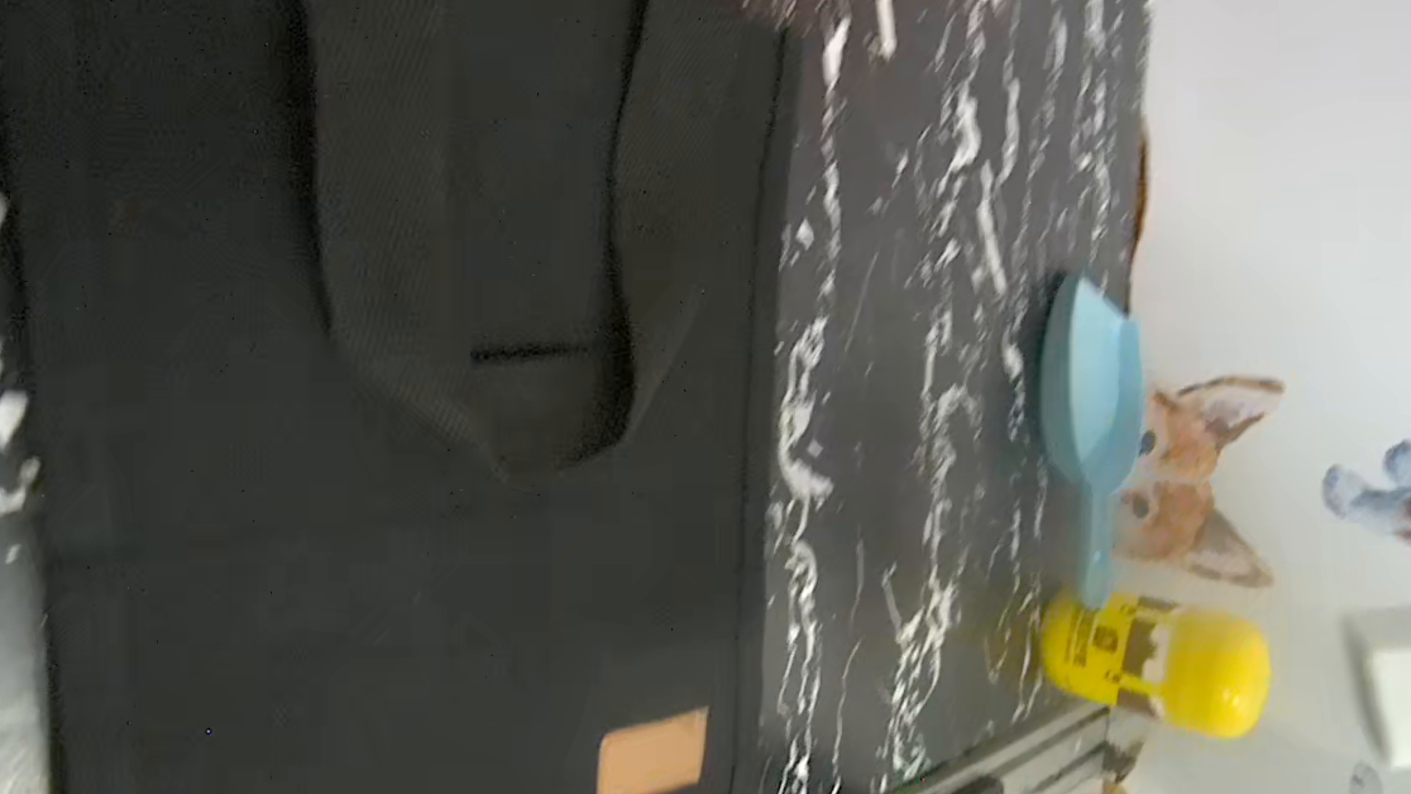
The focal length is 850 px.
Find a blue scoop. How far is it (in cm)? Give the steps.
Position in the image: (1091, 374)
Endpoints: (1090, 283), (1090, 607)
Span in the image = 607 - 283 = 324 px
Physical span: about 20.7 cm
Depth = focal length * physical span / span in the image = 850 * 20.7 / 324 = 54.3 cm
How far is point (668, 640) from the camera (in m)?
0.351
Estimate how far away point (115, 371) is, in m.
0.211
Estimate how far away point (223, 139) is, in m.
0.222
